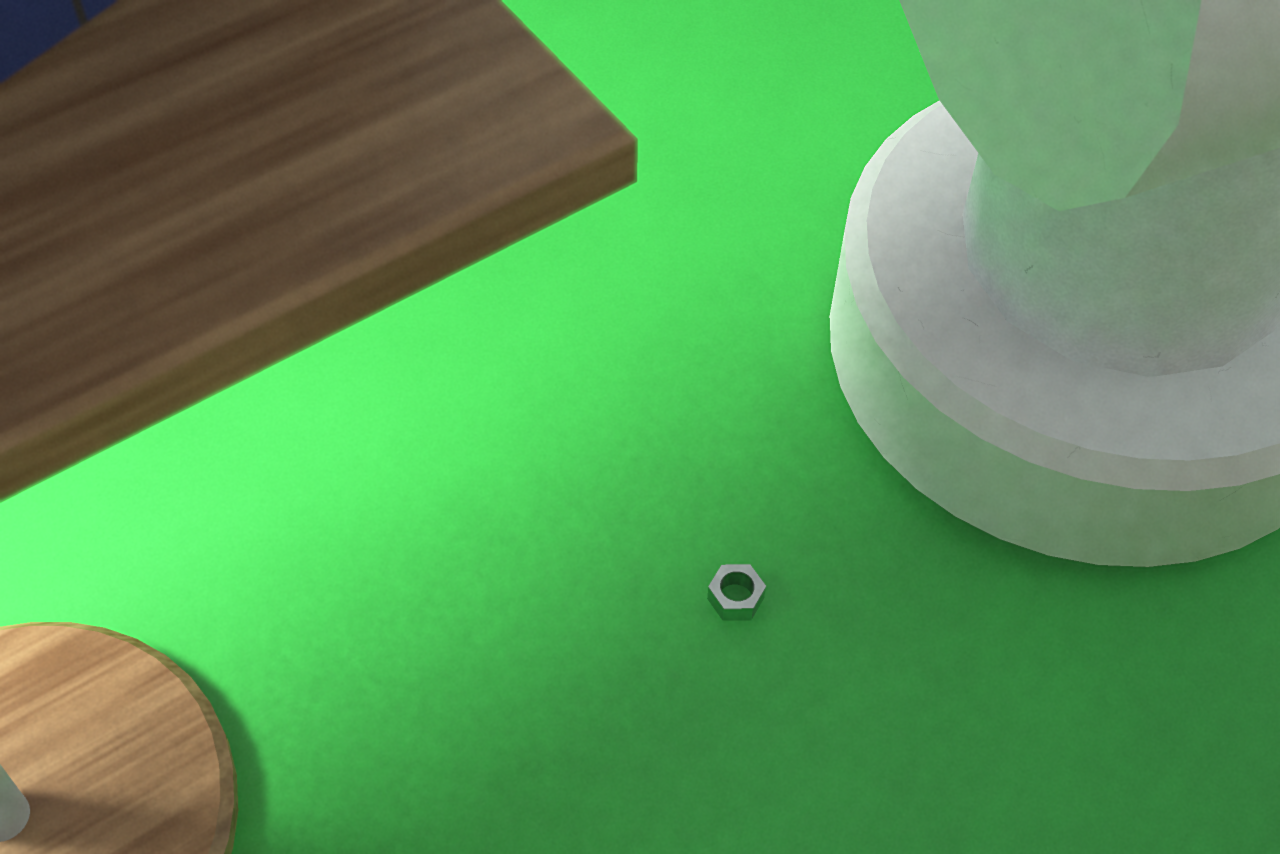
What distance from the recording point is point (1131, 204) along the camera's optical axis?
272 mm

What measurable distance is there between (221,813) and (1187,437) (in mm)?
185

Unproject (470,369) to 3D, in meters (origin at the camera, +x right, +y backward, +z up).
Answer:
(-0.036, -0.348, 0.012)

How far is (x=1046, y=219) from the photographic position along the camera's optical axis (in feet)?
0.94

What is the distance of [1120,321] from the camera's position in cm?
29.5

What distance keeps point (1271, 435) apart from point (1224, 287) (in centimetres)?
3.1

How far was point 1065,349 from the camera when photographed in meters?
0.31

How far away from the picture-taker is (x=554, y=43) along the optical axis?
40.8 centimetres

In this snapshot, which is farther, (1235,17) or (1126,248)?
(1126,248)

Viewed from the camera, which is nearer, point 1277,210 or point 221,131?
point 221,131

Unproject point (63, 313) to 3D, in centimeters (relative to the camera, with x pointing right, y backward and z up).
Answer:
(-5.1, -14.4, 1.0)

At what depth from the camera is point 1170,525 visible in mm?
305

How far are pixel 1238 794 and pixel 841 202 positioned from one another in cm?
15.8

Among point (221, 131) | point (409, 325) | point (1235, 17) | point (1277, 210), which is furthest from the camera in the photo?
point (409, 325)

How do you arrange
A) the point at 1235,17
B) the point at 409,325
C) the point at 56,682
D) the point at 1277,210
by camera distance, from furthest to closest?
the point at 409,325 > the point at 56,682 > the point at 1277,210 > the point at 1235,17

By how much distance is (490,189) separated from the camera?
0.503 ft

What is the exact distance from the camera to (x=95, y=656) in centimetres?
29.8

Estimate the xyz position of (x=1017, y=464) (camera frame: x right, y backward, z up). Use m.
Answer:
(0.070, -0.301, -0.007)

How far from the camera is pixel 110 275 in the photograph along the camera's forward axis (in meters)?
0.15

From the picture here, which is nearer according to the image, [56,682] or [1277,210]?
[1277,210]

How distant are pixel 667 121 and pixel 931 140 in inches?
3.01

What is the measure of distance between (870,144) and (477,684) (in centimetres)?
16.7

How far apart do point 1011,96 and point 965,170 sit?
7.9cm
